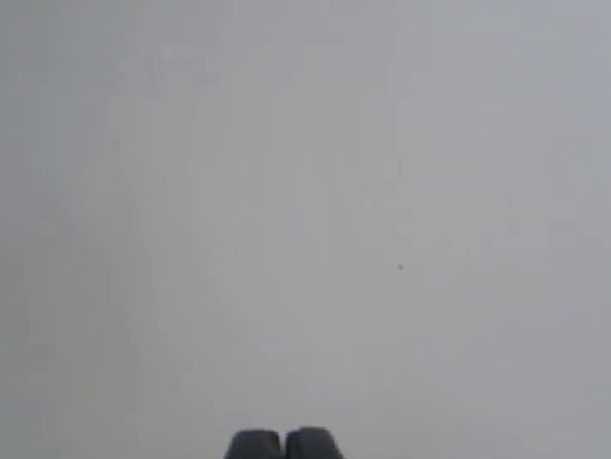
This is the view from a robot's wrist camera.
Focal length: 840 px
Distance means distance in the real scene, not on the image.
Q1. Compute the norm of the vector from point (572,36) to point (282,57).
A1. 0.226 m

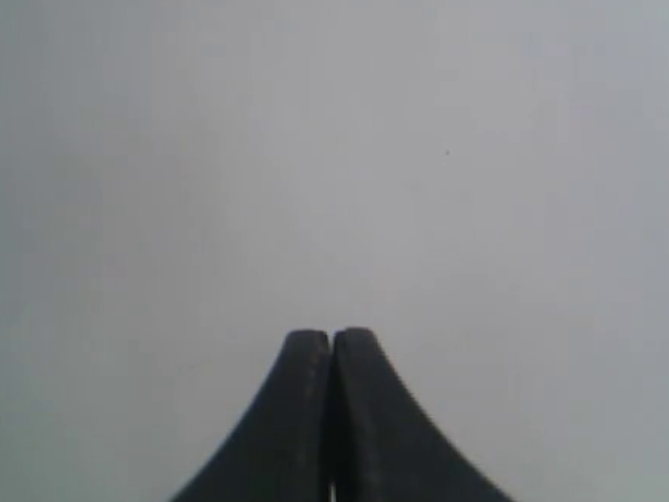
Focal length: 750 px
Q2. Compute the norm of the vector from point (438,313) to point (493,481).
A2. 0.156 m

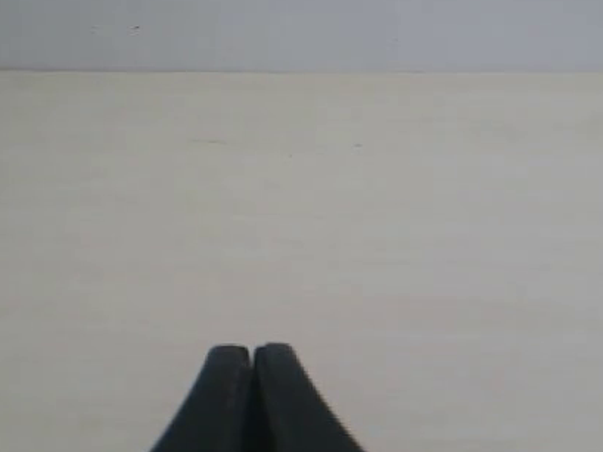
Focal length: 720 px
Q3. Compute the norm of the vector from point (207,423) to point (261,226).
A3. 0.387 m

